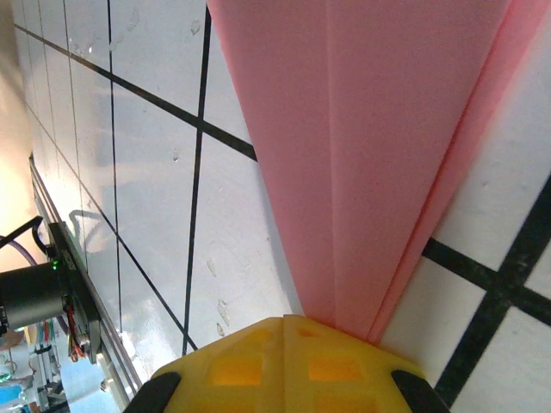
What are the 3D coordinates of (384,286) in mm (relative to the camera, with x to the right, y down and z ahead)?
(22, 16, 70)

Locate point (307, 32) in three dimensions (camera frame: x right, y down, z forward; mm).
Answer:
(7, -39, 73)

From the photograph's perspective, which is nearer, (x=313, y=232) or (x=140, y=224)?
(x=313, y=232)

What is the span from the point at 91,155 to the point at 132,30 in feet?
0.401

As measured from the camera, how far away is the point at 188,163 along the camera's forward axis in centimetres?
13.0

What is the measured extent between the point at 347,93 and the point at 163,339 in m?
0.173

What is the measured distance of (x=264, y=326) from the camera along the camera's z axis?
0.083 metres

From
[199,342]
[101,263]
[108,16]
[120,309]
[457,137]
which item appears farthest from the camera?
[101,263]

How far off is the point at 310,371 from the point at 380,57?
0.062 m

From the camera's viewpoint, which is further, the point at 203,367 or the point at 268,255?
the point at 268,255

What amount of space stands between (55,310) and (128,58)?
321 mm

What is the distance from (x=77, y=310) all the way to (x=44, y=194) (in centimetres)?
22.6

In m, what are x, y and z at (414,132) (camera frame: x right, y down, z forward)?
(0.024, -0.014, 0.059)

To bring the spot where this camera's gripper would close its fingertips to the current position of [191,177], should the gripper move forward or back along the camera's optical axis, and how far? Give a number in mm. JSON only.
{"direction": "forward", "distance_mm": 38}

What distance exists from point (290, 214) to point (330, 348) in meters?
0.033

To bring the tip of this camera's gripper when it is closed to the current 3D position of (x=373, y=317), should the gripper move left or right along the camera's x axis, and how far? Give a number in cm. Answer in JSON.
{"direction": "right", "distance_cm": 1.9}

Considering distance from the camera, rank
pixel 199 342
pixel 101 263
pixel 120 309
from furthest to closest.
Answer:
pixel 101 263, pixel 120 309, pixel 199 342

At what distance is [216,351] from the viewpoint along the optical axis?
72 mm

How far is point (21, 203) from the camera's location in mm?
608

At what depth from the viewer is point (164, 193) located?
6.04 inches

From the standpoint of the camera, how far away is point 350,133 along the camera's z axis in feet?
0.227

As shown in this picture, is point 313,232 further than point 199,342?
No

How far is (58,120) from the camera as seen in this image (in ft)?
1.062

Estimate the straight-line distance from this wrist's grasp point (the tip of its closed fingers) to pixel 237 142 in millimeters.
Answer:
58

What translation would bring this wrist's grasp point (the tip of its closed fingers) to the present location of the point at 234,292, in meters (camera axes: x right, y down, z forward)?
(-0.016, -0.005, 0.027)

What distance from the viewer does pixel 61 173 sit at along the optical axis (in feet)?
1.167

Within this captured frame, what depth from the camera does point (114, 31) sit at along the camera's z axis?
0.169 m
